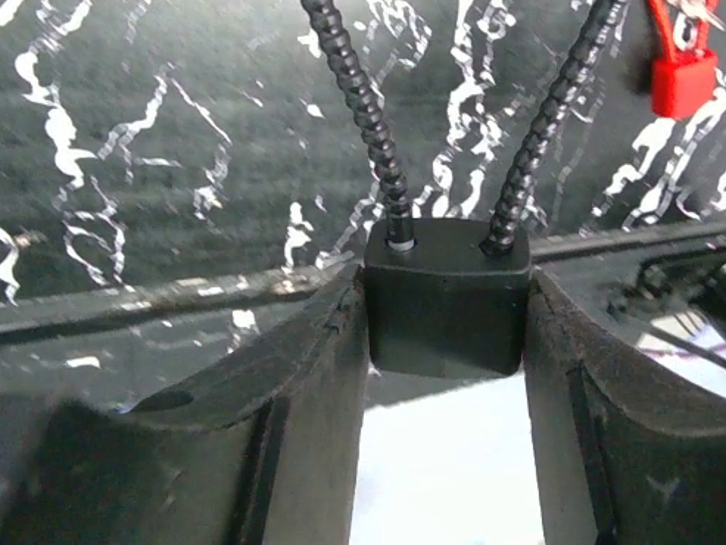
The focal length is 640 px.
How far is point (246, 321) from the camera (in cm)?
35.0
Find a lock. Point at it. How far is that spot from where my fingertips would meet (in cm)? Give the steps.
Where the fingertips would meet: pixel (445, 273), depth: about 14.9 cm
Lock: pixel (685, 74), depth: about 34.1 cm
Forward = object depth - fingertip depth = 34.1 - 14.9 = 19.2 cm
Right of the fingertips: about 12.6 cm
Down from the fingertips: about -8.4 cm
Total distance = sqrt(forward^2 + right^2 + down^2) = sqrt(19.2^2 + 12.6^2 + (-8.4)^2) = 24.5 cm
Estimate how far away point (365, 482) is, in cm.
47.8
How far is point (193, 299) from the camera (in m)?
0.32
